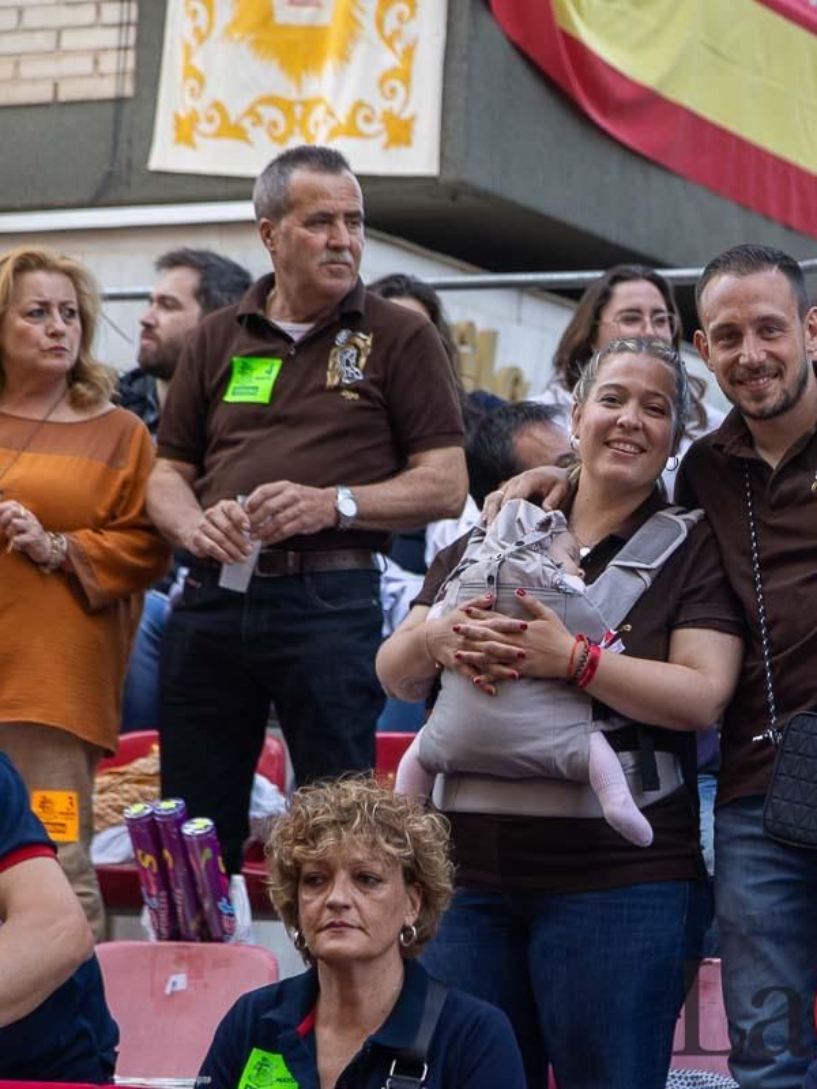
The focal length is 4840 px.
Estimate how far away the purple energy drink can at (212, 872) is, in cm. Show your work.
Opposite edges: (196, 817), (226, 942)
Physical size ≈ 30.8 cm
Size in pixels = √((226 - 196)² + (942 - 817)²) = 129 px
Distance from the camera = focal length · physical size / size in pixels = 4840 · 30.8 / 129 = 1155.6 cm
